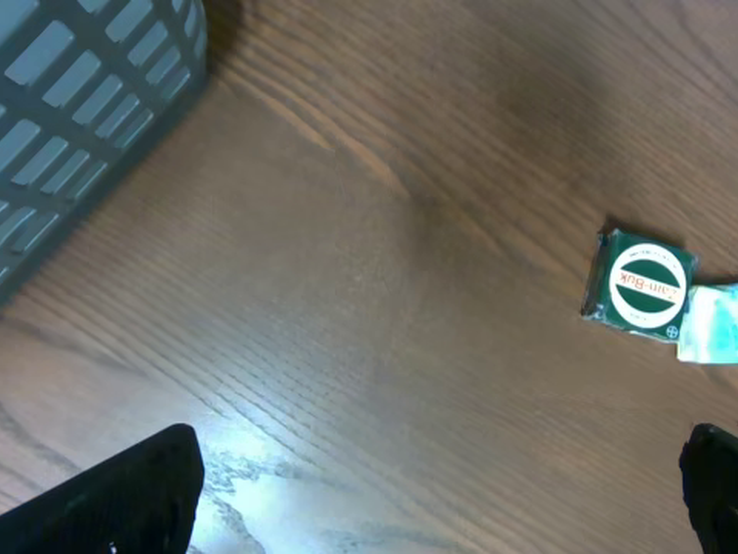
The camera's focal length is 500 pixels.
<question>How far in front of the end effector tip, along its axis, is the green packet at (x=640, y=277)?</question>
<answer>Moving straight along its axis, the tool tip reaches the level of the green packet at (x=640, y=277) after 22.6 cm.</answer>
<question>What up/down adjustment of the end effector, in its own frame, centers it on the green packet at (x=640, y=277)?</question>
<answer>The TCP, moving up or down in the gripper's frame to center on the green packet at (x=640, y=277), needs to go 7.3 cm down.</answer>
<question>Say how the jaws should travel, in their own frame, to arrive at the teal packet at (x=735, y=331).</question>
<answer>The TCP reaches the teal packet at (x=735, y=331) after a tool-frame translation of 20.0 cm right, 10.6 cm down and 21.2 cm forward.</answer>
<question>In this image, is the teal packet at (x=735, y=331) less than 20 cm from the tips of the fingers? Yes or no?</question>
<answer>No</answer>
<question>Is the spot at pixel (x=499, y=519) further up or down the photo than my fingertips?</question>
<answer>In the photo, the spot at pixel (x=499, y=519) appears further down.</answer>
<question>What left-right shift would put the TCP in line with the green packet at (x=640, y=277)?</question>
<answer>The sideways correction needed to align the end effector with the green packet at (x=640, y=277) is 13.4 cm right.</answer>
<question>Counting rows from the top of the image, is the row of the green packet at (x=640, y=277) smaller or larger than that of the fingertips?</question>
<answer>The row number is smaller for the green packet at (x=640, y=277).</answer>
